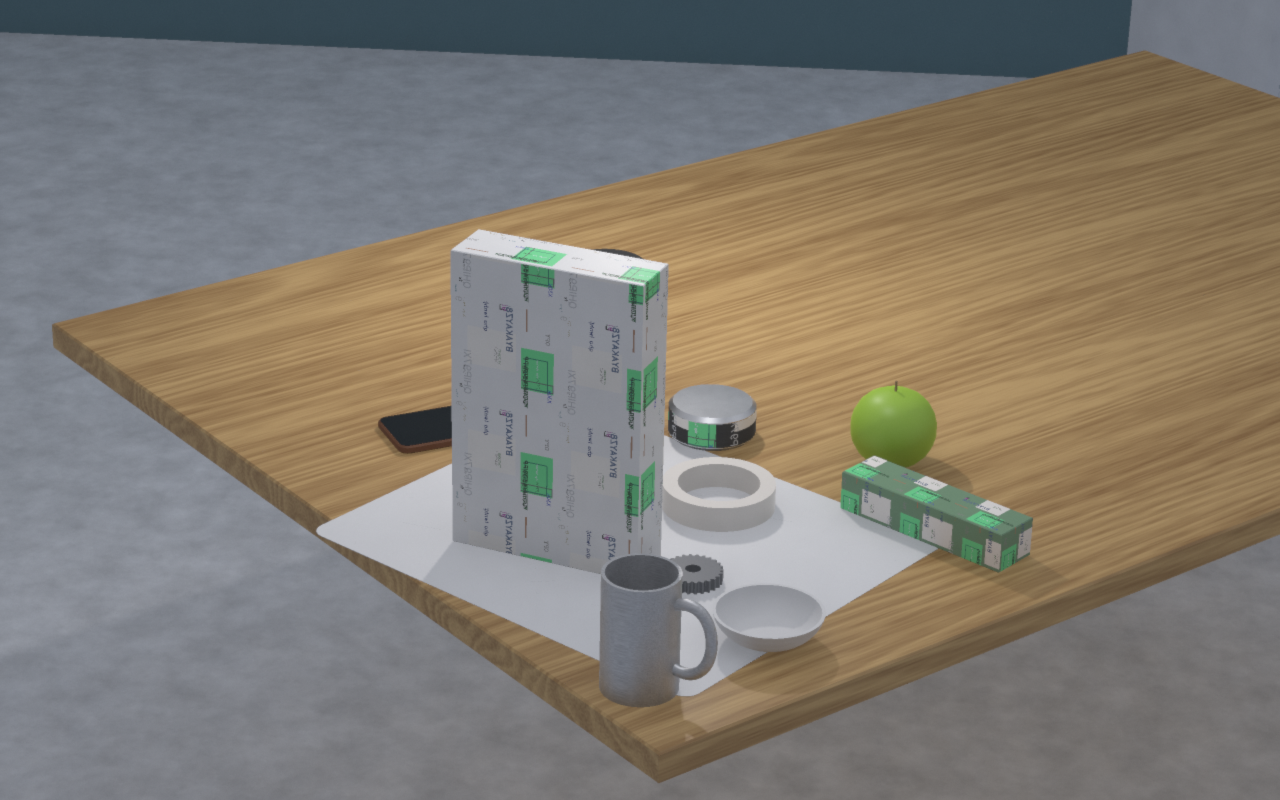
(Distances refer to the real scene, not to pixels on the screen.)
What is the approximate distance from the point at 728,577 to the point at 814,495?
0.183 m

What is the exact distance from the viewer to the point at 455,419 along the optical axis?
8.252 ft

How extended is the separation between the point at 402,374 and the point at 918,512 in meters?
0.595

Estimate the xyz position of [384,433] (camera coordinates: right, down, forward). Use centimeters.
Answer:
(-24.6, 3.2, 276.0)

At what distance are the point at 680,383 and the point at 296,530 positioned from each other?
115.6cm

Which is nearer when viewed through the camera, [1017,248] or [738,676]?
[738,676]

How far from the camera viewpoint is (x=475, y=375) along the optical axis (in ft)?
8.165

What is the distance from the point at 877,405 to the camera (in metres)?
2.686

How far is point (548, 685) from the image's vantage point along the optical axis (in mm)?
2364

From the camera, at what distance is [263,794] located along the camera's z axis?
3.312m

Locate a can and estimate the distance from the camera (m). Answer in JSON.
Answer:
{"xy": [712, 417], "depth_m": 2.732}

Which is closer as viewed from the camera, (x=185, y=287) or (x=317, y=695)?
(x=317, y=695)

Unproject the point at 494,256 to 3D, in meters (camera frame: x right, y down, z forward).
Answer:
(-0.123, -0.122, 2.437)

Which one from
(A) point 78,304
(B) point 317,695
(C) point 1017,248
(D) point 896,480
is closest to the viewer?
(D) point 896,480

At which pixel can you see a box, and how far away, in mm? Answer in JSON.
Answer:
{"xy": [557, 400], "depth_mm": 2465}

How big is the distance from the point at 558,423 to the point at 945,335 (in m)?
0.669

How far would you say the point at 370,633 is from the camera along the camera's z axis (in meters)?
3.656

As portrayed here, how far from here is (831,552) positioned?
8.411 ft

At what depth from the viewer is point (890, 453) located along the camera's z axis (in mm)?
2684
